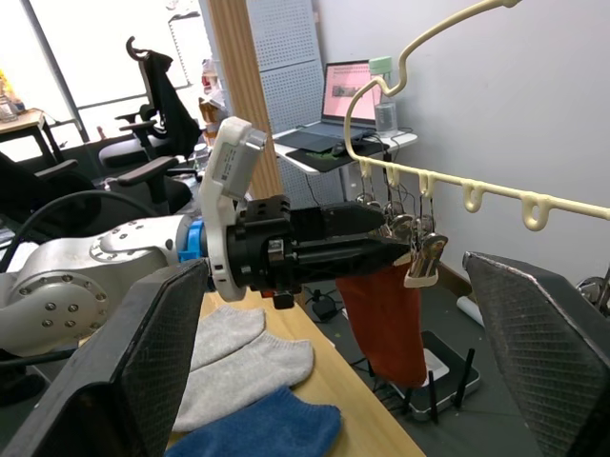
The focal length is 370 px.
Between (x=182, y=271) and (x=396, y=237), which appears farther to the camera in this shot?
(x=396, y=237)

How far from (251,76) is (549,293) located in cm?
51.1

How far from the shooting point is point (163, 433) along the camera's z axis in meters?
0.075

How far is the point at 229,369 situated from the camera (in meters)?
0.429

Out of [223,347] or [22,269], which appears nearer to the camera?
[22,269]

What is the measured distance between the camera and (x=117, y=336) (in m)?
0.065

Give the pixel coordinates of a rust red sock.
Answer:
[386, 319]

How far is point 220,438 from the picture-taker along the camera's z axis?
347 millimetres

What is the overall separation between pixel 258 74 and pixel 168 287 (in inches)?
19.58

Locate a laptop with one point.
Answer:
[348,95]

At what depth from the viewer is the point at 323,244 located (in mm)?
234

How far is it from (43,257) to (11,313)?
0.037 metres

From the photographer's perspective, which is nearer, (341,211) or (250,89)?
(341,211)

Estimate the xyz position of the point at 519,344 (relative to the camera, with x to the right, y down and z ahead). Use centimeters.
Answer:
(4.7, 2.6, 8.1)

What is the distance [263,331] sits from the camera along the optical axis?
0.474 meters

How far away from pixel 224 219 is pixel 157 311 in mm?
166

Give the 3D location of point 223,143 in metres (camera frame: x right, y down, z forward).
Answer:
(-0.048, -0.049, 0.219)

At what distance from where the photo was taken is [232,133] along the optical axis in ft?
0.709

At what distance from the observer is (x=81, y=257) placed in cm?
23.7
